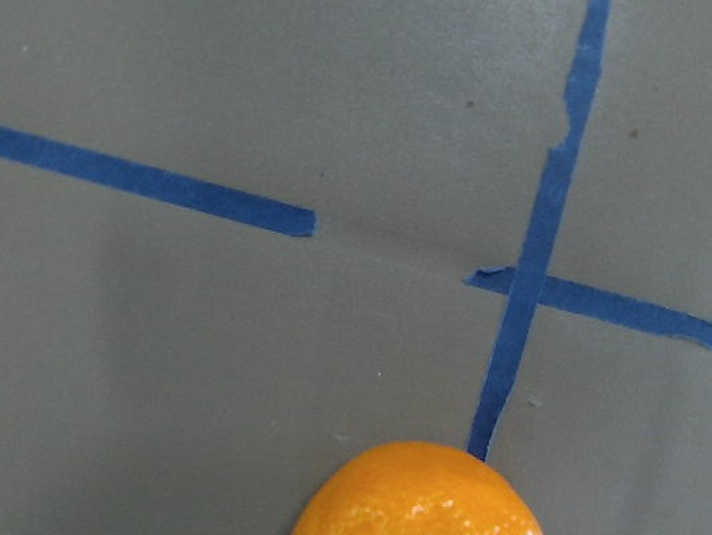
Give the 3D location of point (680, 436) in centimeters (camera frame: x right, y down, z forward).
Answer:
(10.9, 5.7, 20.5)

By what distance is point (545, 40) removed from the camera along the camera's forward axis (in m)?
0.203

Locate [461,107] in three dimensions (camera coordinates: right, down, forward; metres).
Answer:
(0.035, -0.052, 0.202)

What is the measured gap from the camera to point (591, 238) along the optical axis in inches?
8.01

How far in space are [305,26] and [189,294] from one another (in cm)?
9.5

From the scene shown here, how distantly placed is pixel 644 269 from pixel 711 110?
0.057m

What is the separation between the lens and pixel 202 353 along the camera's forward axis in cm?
20.2

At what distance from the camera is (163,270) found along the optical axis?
0.202 metres

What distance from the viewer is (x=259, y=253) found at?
20.2cm

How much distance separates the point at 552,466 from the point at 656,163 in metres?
0.106

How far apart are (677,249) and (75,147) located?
200 millimetres

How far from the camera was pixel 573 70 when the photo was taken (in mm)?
203

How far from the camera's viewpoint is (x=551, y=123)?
20.3cm

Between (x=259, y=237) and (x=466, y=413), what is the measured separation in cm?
9.0

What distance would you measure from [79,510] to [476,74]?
193 millimetres

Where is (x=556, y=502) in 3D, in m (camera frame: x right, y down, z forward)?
(0.067, 0.078, 0.204)

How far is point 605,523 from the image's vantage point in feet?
0.671

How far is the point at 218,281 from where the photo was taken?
202 millimetres
